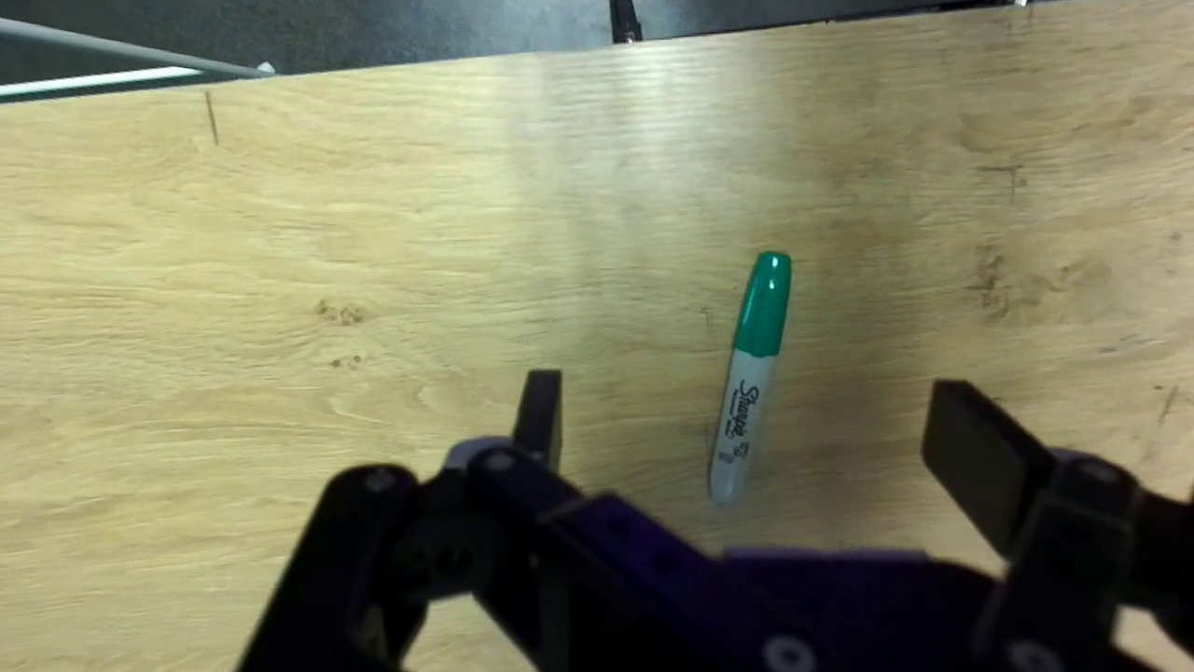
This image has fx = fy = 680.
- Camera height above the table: 14 inches
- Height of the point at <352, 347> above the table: 0 inches
